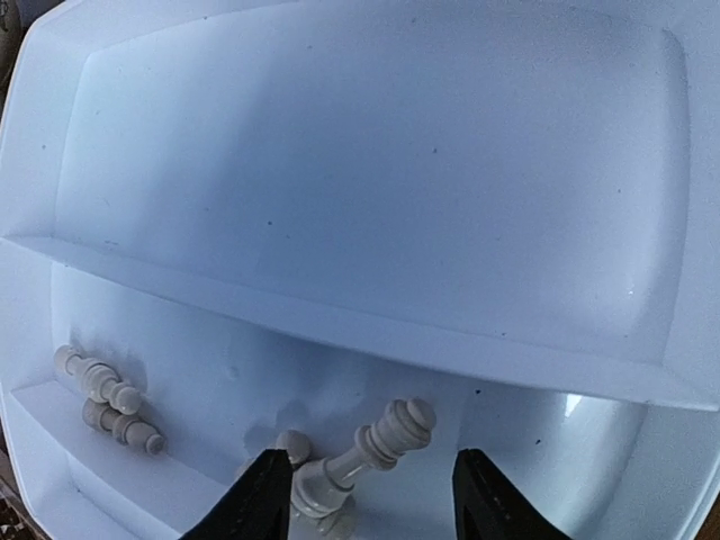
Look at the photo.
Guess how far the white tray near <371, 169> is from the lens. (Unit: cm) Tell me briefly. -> I'd say 10.3 cm.
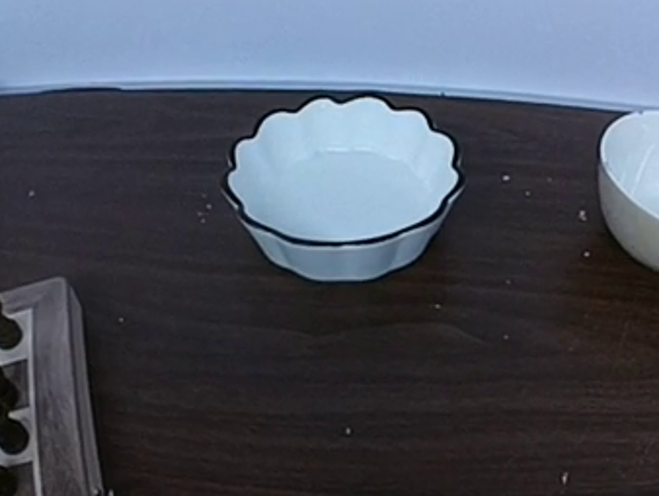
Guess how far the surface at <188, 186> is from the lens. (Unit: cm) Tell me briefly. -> I'd say 44.9 cm.
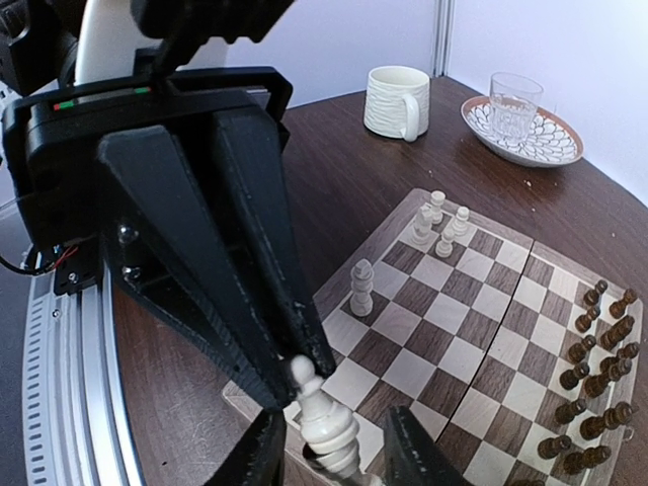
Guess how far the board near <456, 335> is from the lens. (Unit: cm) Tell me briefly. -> I'd say 24.7 cm.
